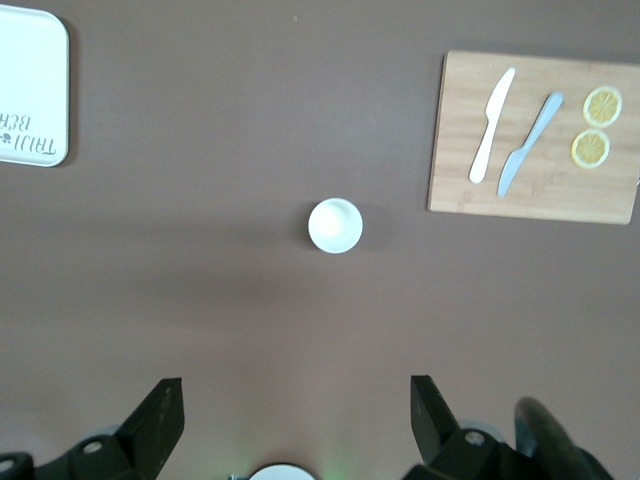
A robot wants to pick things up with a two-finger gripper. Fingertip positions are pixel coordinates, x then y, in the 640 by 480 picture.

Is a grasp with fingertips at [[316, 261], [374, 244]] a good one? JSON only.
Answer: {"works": false, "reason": "slips"}

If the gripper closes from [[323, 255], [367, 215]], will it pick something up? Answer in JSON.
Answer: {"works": true}

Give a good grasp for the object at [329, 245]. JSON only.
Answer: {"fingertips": [[306, 232], [362, 212]]}

